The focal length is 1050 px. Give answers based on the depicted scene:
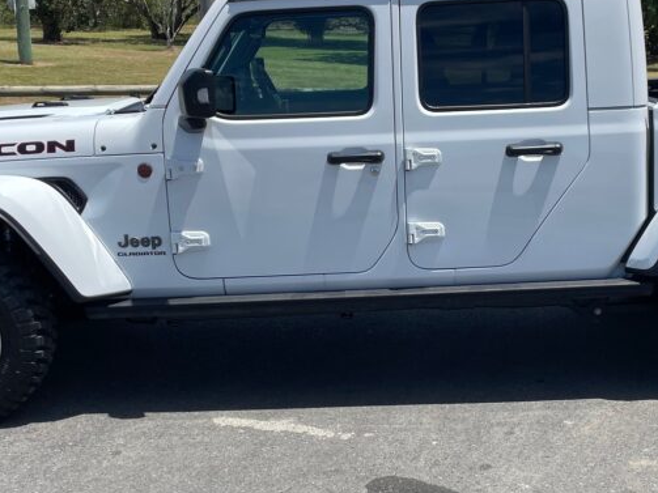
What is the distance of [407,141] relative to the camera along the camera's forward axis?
15.4 feet

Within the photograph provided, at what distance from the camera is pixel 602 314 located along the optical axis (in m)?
6.39

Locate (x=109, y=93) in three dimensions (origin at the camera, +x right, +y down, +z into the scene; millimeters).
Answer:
(-3210, -2250, 15812)

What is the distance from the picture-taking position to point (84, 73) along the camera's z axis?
26.0m

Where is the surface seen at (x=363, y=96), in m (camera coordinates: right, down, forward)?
(0.16, -0.68, 4.74)

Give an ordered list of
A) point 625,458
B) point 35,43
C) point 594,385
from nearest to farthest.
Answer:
point 625,458 → point 594,385 → point 35,43

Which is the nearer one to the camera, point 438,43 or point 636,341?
point 438,43

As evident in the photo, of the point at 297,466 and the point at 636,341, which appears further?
the point at 636,341

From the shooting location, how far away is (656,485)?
13.3 ft

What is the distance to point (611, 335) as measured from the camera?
6.00m

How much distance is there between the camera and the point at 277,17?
15.5ft

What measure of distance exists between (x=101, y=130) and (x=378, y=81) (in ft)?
4.14

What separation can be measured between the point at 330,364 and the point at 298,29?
188cm

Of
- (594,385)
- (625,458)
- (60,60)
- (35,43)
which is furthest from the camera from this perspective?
(35,43)

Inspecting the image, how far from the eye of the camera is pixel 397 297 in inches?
189

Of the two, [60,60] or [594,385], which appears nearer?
[594,385]

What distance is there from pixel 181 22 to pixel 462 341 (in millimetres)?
40585

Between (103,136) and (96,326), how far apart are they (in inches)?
83.0

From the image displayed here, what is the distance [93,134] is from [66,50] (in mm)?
33215

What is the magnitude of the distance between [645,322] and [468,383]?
5.04ft

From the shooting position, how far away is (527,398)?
507 centimetres

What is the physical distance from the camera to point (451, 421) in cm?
482

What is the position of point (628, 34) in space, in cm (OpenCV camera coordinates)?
(136, -96, 467)
